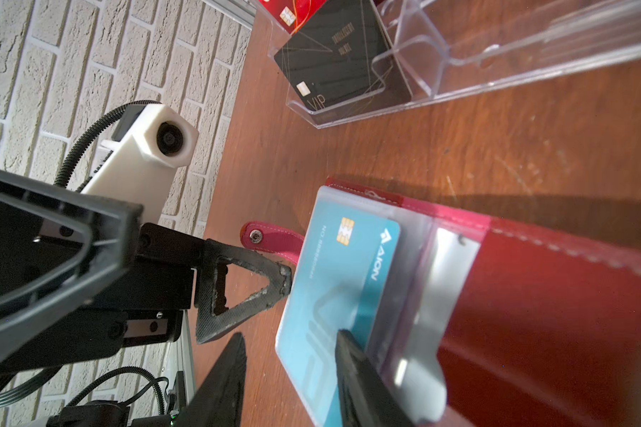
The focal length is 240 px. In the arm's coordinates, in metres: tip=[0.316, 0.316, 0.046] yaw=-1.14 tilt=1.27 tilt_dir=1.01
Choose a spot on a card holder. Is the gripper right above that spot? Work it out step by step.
Card holder: pixel (540, 303)
Spot straight below the gripper: (327, 344)
Offset right in the picture ≈ 0.068 m
Offset up in the picture ≈ 0.009 m
Picture right, in the arm's axes = (cos(yaw), sin(yaw)) = (cos(-1.14), sin(-1.14)) = (0.418, -0.909)
Picture up, in the arm's axes = (-sin(yaw), cos(yaw)) = (0.909, 0.418)
Move = offset right × picture right + offset up × picture up = 0.068 × (0.418, -0.909) + 0.009 × (0.909, 0.418) = (0.037, -0.058) m
New position = tip + move = (0.316, 0.316) + (0.037, -0.058) = (0.353, 0.258) m
Length of the move = √(0.037² + (-0.058)²) = 0.069 m
Lined up (within 0.02 m)? 0.069 ≥ 0.02, so no
